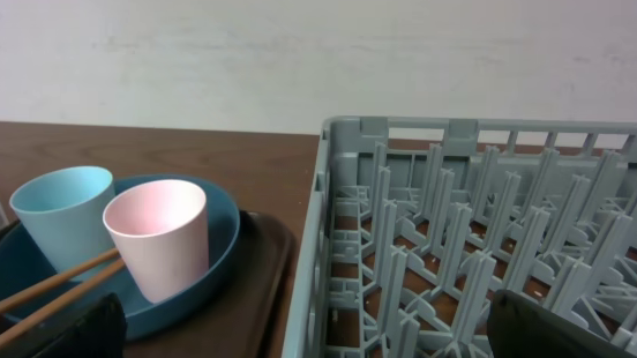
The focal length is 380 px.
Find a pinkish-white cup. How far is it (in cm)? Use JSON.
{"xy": [156, 213], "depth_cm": 31.2}
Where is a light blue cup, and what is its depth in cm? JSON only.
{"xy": [72, 226], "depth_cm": 28.6}
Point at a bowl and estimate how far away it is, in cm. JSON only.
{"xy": [17, 265], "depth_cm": 30.6}
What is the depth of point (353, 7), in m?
0.496
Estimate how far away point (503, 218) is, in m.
0.340
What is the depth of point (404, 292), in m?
0.301
